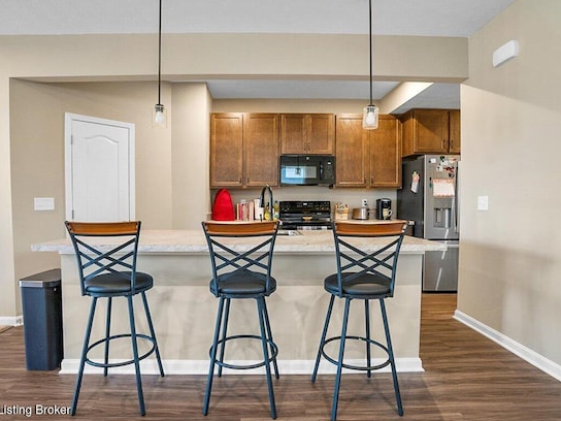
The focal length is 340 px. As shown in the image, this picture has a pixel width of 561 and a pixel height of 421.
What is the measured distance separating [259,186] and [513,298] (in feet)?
10.4

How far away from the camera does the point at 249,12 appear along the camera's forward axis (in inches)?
105

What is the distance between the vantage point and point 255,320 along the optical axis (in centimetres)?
230

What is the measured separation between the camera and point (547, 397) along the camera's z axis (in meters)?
2.01

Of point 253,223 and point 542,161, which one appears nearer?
point 253,223

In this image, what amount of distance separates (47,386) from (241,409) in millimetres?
1278

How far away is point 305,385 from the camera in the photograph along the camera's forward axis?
7.01 feet

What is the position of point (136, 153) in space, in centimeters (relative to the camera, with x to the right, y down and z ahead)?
(-173, -69, 406)

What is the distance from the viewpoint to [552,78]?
2237 mm

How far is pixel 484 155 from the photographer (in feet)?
9.67

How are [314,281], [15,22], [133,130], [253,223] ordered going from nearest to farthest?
[253,223] < [314,281] < [15,22] < [133,130]

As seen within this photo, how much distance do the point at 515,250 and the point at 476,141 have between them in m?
1.04

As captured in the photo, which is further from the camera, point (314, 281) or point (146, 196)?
point (146, 196)

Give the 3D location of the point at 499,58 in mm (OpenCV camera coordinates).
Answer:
(1758, -1221, 2666)

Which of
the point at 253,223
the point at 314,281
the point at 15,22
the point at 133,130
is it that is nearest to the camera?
the point at 253,223

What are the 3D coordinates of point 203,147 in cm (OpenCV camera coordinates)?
(-98, -81, 430)

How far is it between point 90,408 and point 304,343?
52.0 inches

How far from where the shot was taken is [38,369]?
2328mm

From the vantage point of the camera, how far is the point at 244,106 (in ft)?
16.1

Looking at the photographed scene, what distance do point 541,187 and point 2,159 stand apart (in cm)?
445

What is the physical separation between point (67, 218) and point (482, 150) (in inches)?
159

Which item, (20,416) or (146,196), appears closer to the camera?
(20,416)

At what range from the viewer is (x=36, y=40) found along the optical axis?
3.04 m
